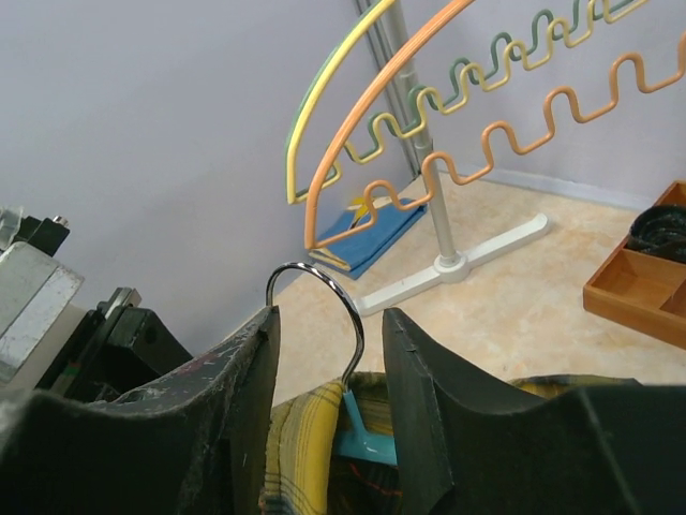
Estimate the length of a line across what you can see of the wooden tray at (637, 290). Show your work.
True size ≈ 10.3 cm
Edge pixels: (630, 328), (658, 258)
Size in the image = √((658 - 630)² + (328 - 258)²) = 75 px
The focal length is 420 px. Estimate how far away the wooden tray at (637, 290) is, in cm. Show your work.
Distance = focal length × true size / size in the image = 420 × 10.3 / 75 = 57.7 cm
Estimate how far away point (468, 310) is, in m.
0.668
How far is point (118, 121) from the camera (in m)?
0.670
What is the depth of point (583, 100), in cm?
68.0
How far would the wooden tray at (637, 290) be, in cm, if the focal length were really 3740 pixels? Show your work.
Distance = focal length × true size / size in the image = 3740 × 10.3 / 75 = 513.6 cm
